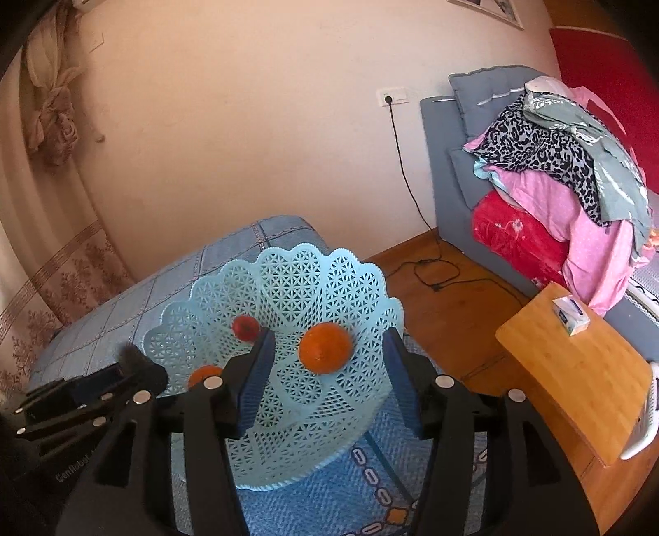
The grey bed located at (x=453, y=172) is farther from the camera than the orange located at (x=325, y=349) by 98.0 cm.
From the red tomato located at (x=246, y=327) to the orange located at (x=325, y=349) it is 9.2 cm.
In the depth comparison of the light blue lattice basket located at (x=288, y=268) and the spot at pixel (x=403, y=301), the closer one is the light blue lattice basket located at (x=288, y=268).
Looking through the camera, the spot at pixel (x=448, y=160) is about 113.1 cm away.
The red tomato located at (x=246, y=327) sits 22.1 cm from the camera.
The spot at pixel (x=487, y=264) has a depth from the camera of 116.9 cm.
